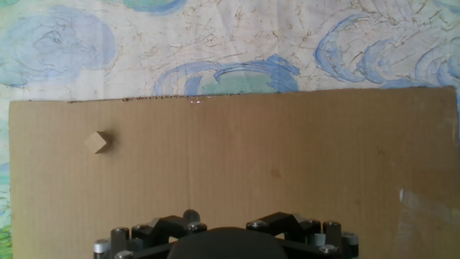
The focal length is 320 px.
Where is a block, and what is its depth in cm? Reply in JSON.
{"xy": [96, 141], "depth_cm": 39.5}
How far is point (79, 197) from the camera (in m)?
0.415
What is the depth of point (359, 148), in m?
0.421
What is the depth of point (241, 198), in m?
0.418
